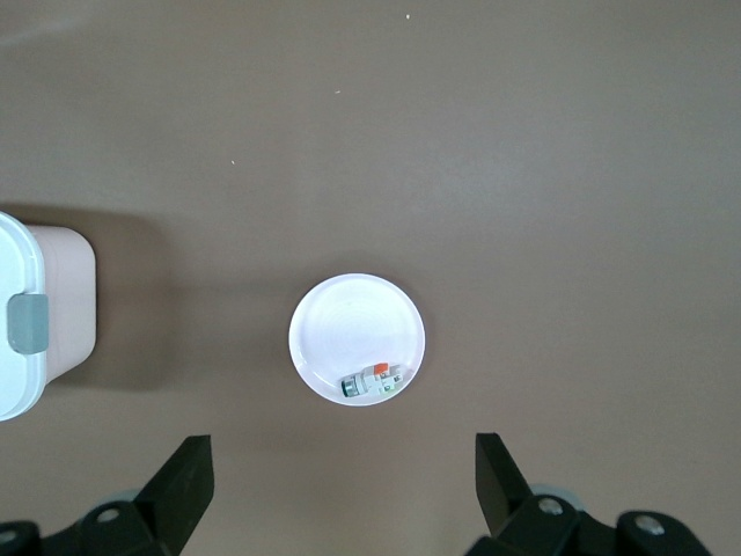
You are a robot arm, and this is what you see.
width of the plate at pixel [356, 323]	0.184 metres.
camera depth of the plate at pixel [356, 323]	0.619 metres.
